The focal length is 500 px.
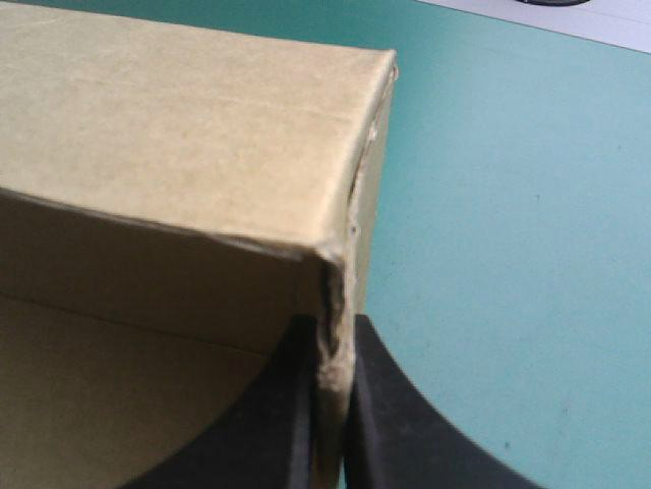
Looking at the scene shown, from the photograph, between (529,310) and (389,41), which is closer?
(529,310)

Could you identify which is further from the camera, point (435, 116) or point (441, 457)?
point (435, 116)

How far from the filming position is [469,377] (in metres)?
0.27

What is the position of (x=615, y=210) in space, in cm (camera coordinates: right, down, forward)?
(19.5, -0.7, 34.0)

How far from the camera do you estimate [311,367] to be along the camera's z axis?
94mm

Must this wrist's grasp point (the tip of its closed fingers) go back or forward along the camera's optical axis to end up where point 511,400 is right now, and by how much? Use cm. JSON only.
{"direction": "forward", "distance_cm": 14.2}

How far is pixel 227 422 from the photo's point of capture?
0.08 meters

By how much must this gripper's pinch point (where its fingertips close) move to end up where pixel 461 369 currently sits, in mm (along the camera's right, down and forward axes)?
(73, 48, 151)

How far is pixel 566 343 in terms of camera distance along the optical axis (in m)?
0.28

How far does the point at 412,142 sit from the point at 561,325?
16.4 centimetres

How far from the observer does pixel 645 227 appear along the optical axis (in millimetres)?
331

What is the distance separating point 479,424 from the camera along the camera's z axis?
25.7 centimetres

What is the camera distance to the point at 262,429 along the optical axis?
73 mm

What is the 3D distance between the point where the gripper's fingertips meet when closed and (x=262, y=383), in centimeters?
3.7

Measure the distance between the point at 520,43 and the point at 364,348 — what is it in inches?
17.12

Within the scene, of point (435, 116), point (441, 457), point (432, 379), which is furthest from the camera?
point (435, 116)

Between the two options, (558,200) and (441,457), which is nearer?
(441,457)

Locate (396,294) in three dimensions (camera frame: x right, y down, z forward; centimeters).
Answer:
(4.3, 4.4, 29.9)

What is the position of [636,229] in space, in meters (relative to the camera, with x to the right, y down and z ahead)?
(0.203, 0.006, 0.330)

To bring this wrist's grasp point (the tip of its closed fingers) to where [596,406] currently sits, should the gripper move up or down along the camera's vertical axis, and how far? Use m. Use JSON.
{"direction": "down", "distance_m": 0.064}

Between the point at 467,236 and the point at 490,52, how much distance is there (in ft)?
0.68

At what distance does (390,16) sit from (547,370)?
1.151ft

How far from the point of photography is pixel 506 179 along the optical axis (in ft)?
1.17

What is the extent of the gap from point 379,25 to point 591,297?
0.31 m

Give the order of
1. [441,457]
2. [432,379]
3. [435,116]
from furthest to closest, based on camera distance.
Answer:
[435,116]
[432,379]
[441,457]

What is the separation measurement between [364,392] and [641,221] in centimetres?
32.2

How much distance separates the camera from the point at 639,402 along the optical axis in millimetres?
261
